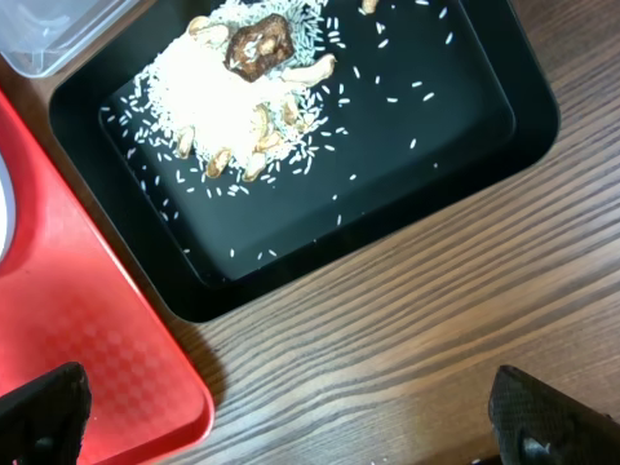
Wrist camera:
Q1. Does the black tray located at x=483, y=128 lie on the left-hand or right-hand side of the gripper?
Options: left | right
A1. right

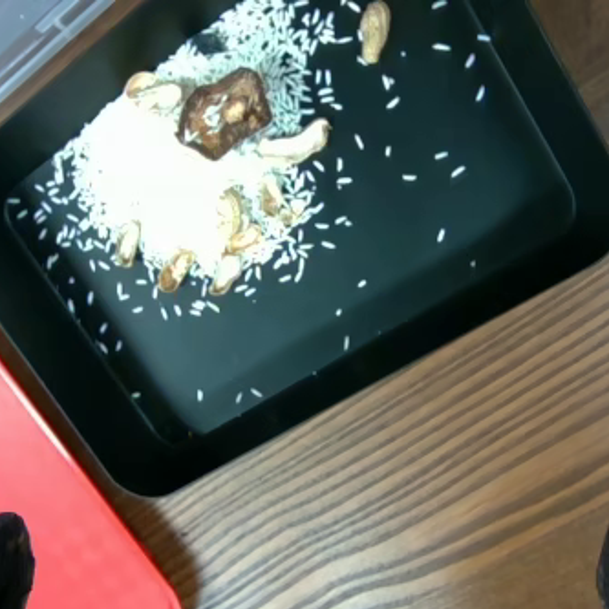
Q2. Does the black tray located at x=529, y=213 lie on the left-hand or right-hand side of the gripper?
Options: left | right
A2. right

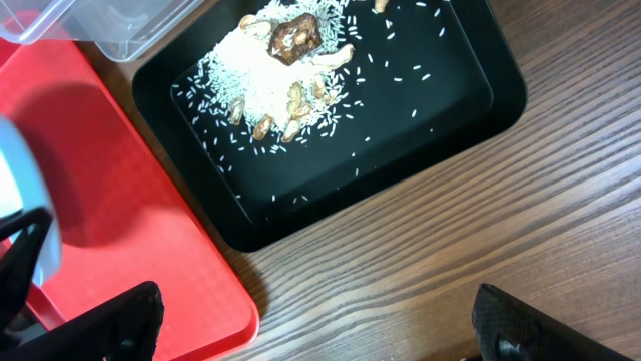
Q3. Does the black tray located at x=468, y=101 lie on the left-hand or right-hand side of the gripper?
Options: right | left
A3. right

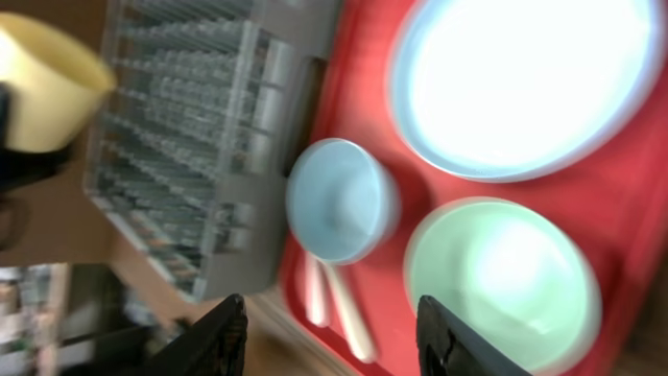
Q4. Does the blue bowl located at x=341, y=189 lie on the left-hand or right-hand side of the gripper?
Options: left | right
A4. right

